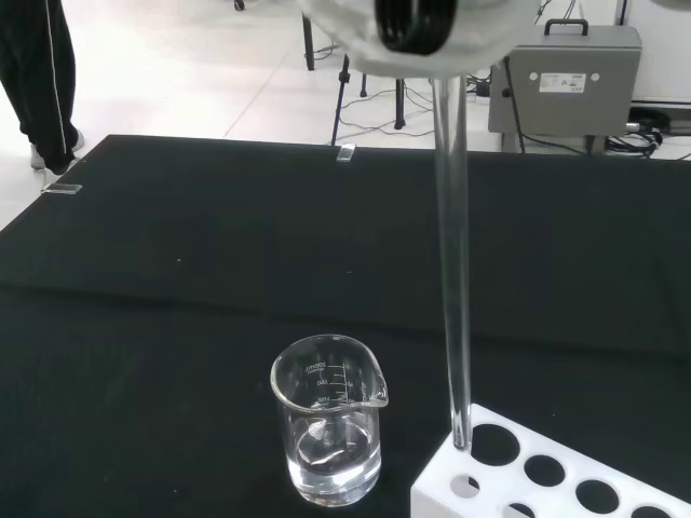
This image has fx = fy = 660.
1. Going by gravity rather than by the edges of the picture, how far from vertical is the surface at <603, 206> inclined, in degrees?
90 degrees
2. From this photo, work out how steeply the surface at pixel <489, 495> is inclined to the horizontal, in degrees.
0 degrees
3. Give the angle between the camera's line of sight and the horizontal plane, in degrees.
36 degrees
